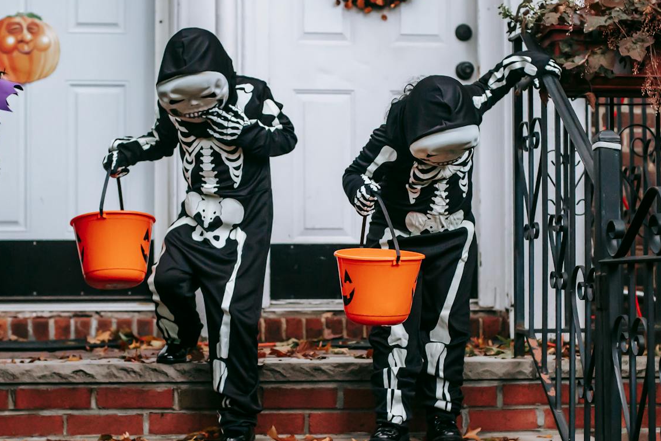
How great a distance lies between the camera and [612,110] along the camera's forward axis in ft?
14.5

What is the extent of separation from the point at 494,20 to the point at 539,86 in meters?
1.16

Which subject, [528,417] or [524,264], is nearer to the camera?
[528,417]

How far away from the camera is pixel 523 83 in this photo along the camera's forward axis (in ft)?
13.2

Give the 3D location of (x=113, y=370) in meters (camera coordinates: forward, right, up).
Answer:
(3.69, -0.78, -0.54)

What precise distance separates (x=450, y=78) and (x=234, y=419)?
4.44 ft

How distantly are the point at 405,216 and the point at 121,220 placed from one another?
1.00 meters

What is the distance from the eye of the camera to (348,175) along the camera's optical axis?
3.59m

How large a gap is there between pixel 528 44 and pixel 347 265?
1.36 meters

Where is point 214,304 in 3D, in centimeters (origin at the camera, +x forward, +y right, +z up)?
(356, -40, -29)

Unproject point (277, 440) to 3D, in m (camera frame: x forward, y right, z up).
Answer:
(3.55, -0.18, -0.76)

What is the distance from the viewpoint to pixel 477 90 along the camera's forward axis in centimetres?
366

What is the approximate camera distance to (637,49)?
12.6 feet

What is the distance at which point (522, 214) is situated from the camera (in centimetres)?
424

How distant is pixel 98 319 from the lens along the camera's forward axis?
459 centimetres

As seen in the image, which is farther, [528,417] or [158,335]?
[158,335]

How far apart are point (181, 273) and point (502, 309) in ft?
5.57

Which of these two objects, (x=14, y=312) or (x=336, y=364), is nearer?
(x=336, y=364)

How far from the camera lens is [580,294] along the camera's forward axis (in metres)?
3.41

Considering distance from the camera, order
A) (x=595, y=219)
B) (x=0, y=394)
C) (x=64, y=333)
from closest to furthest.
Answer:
(x=595, y=219)
(x=0, y=394)
(x=64, y=333)

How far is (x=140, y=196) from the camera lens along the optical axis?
16.0 ft

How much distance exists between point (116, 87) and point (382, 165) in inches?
69.6

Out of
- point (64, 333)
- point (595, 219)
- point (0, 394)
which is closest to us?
point (595, 219)
